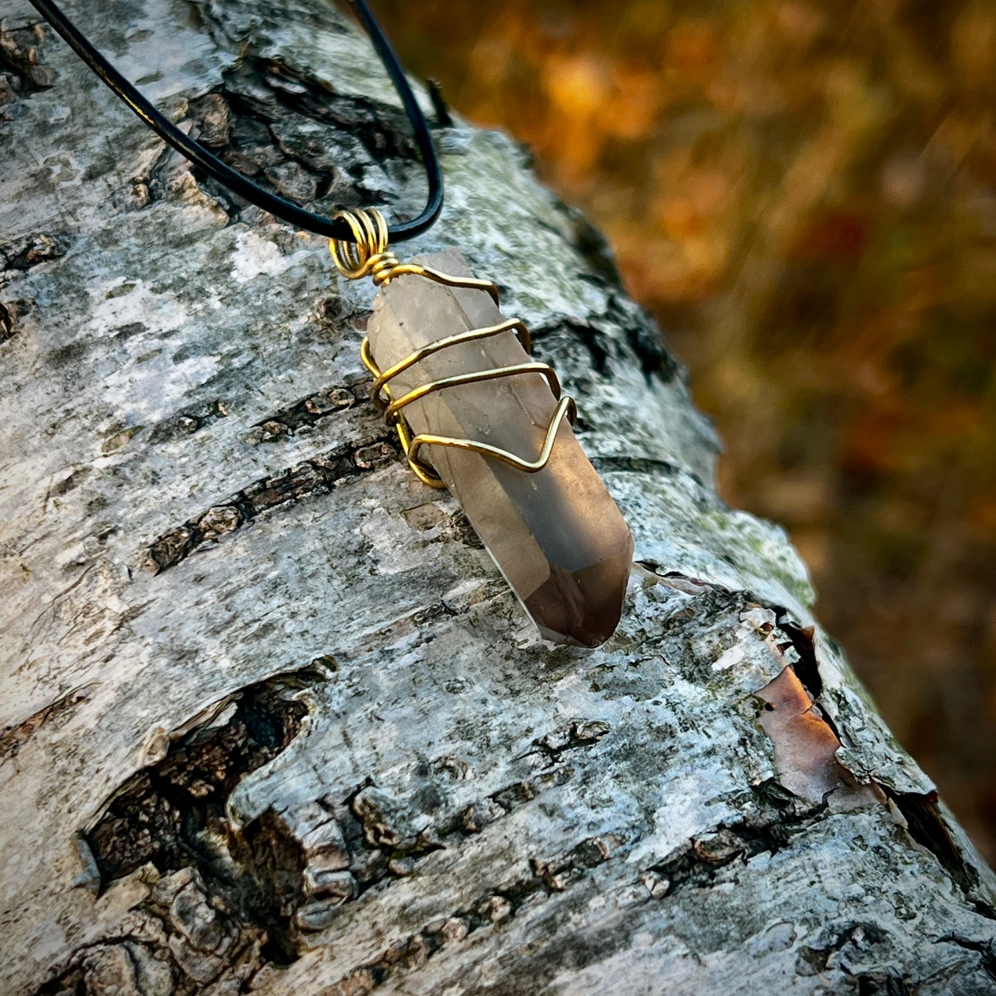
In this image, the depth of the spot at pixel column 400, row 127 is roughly 14.8 cm.
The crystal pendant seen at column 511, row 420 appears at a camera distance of 12.2 cm.
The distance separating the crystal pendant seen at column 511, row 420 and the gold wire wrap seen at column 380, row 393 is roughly 1.3 cm.
